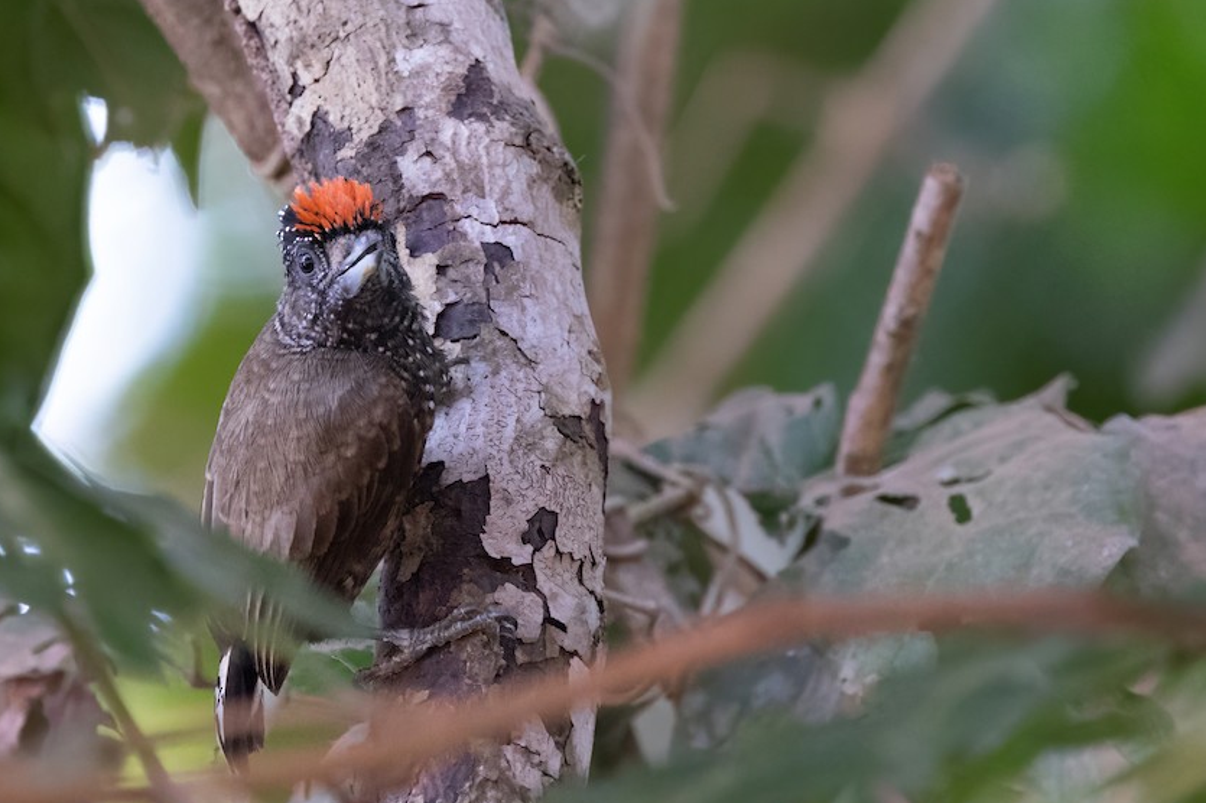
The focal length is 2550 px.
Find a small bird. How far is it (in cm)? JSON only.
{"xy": [317, 428], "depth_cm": 37.7}
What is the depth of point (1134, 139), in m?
0.552
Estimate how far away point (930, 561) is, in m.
0.361
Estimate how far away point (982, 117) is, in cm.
61.9
